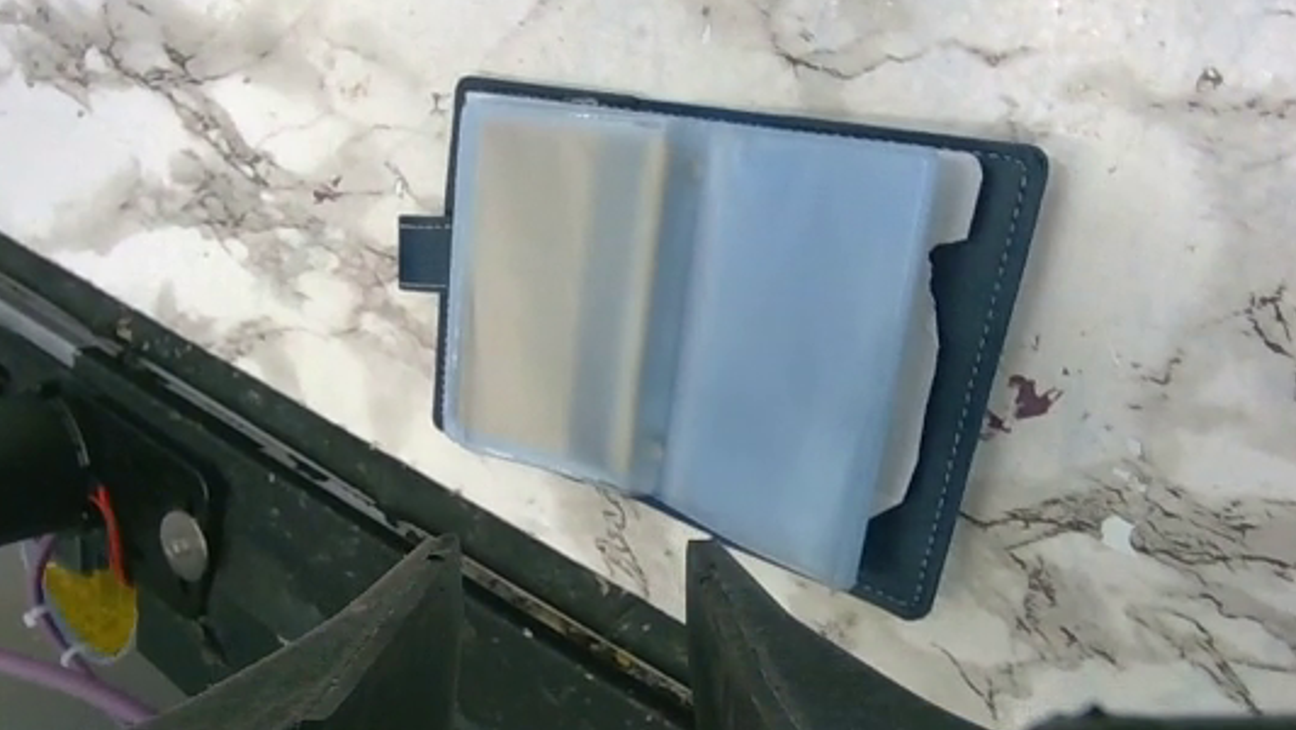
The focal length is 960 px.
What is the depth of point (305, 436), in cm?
34.8
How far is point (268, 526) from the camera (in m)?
0.36
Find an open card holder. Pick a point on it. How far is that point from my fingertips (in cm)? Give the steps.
Where the fingertips would meet: at (570, 565), depth ≈ 14.9 cm
Open card holder: at (723, 358), depth ≈ 22.5 cm
Ahead = object depth − fingertip depth = 22.5 − 14.9 = 7.6 cm
Right of the fingertips ≈ 3.3 cm
Down from the fingertips ≈ -3.9 cm
Straight-line distance = √(ahead² + right² + down²) = √(7.6² + 3.3² + (-3.9)²) = 9.2 cm
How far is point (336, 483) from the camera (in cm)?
34.7
